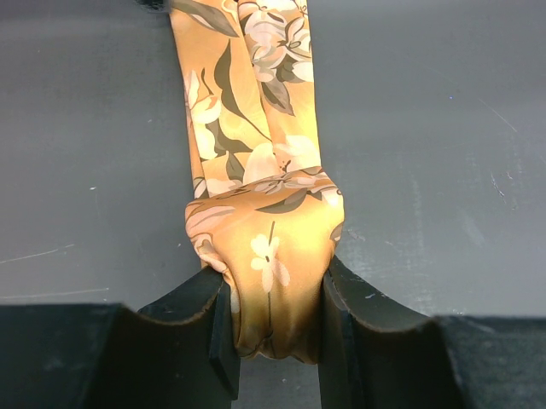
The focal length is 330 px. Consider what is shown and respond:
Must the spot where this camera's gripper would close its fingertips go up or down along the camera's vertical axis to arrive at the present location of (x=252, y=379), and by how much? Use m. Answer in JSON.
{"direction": "down", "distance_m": 0.056}

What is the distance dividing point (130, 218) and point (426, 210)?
13.7 centimetres

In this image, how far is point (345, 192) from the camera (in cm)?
15.5

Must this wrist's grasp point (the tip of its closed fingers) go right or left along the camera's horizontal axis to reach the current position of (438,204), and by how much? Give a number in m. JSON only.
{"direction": "right", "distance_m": 0.073}

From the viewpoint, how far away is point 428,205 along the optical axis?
0.153 meters

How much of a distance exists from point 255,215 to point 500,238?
116 millimetres

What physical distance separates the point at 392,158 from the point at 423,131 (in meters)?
0.021

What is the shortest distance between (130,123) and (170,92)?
2.5 cm

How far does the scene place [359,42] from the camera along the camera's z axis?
0.548 feet

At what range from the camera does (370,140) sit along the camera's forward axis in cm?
15.8

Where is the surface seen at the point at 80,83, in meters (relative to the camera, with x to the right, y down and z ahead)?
(-0.099, -0.062, 0.167)

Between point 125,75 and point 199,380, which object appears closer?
point 199,380

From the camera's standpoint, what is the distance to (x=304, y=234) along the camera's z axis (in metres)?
0.105

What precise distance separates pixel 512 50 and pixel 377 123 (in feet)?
0.259

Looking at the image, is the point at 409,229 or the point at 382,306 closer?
the point at 382,306

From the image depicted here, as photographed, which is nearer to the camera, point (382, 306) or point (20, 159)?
point (382, 306)

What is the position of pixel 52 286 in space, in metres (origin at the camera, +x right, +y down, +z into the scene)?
(-0.103, 0.037, 0.151)

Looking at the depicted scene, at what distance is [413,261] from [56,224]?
0.166m

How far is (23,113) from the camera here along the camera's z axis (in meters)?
0.165

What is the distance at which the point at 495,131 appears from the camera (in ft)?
0.517

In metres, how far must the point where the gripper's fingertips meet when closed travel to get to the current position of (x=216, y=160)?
0.048

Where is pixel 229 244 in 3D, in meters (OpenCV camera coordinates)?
(-0.015, 0.012, 0.102)

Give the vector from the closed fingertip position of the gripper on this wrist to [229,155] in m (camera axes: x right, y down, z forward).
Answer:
(-0.023, -0.041, 0.000)

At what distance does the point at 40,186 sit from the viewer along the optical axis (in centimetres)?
15.9

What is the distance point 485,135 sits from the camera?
0.516 ft
